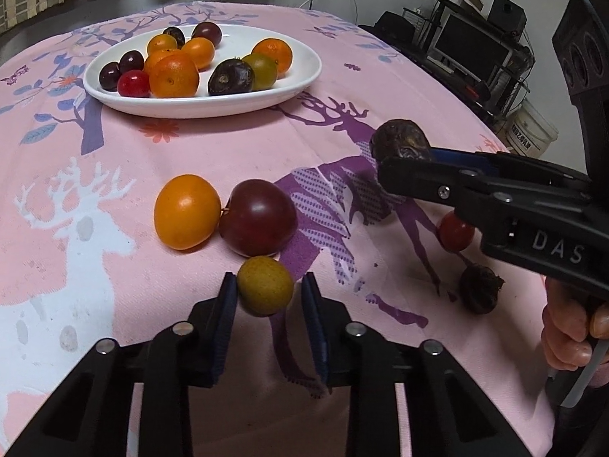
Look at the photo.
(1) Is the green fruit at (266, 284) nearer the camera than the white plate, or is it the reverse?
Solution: the green fruit
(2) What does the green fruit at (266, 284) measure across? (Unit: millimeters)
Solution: 24 mm
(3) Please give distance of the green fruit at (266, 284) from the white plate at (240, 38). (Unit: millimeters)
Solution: 336 mm
